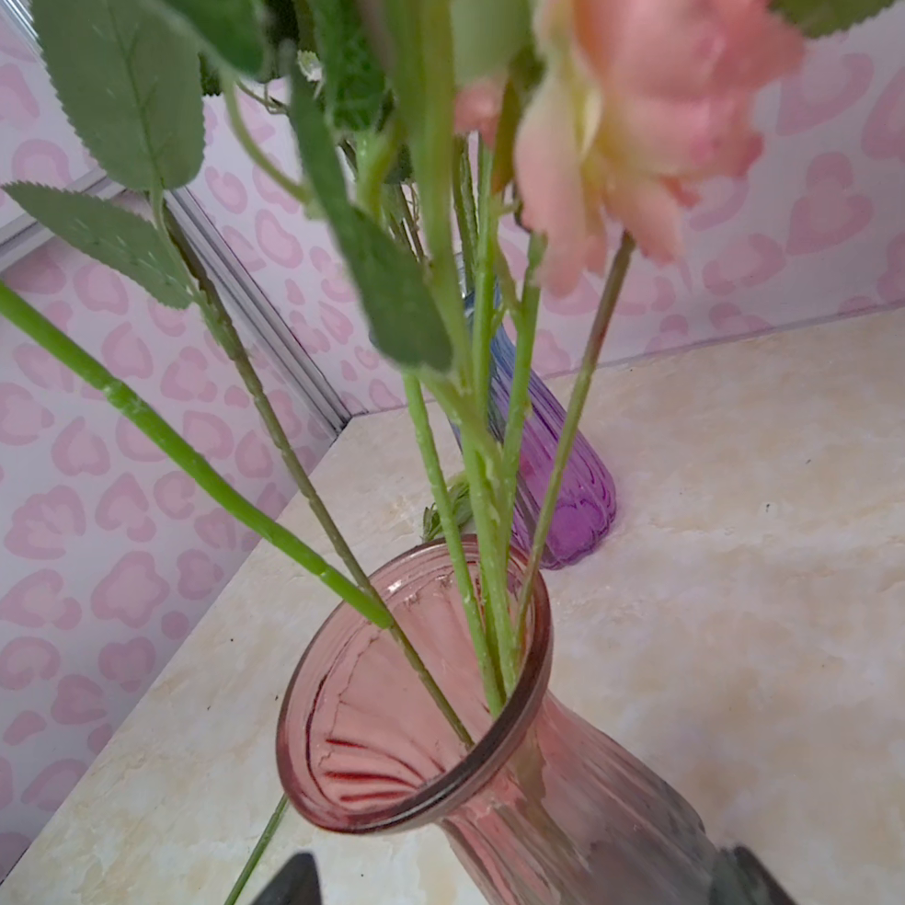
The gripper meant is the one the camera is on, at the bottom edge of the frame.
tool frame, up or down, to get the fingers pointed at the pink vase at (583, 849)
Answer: To aim directly at the pink vase at (583, 849), the end effector must shift, in its own frame, down.
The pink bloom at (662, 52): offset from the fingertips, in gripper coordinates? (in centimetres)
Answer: It's 1.6 centimetres right, 10.0 centimetres up and 1.2 centimetres forward.
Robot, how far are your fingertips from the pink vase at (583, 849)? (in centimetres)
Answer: It's 15.1 centimetres.
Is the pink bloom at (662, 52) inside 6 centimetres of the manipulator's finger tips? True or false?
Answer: False
